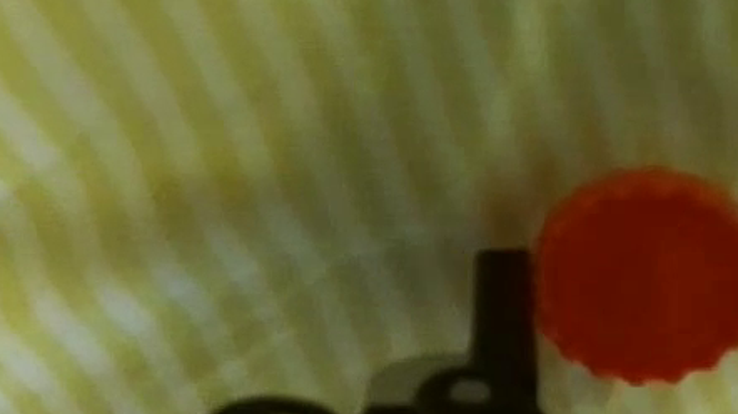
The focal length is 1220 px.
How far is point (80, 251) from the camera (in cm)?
15.8
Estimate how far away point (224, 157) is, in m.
0.154
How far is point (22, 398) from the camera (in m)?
0.167
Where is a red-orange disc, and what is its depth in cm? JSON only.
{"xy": [650, 266], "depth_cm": 16.1}
